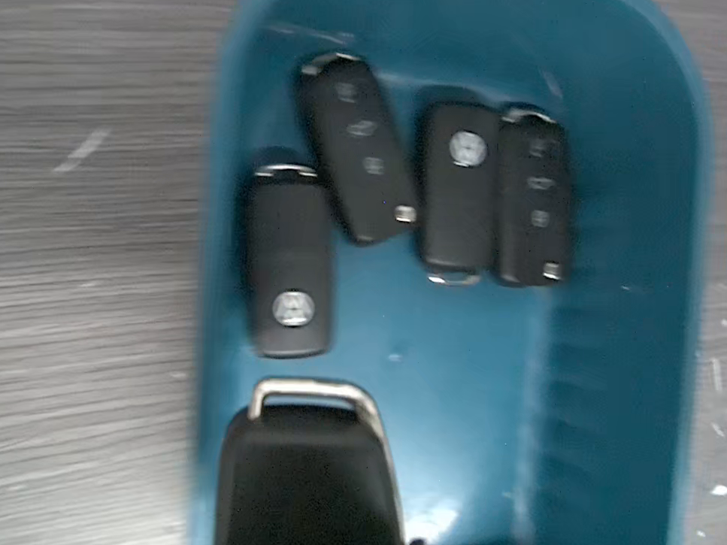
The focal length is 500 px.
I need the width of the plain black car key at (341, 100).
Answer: I'd say 3.1 centimeters.
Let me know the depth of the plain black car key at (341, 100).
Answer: Approximately 18.0 centimeters.
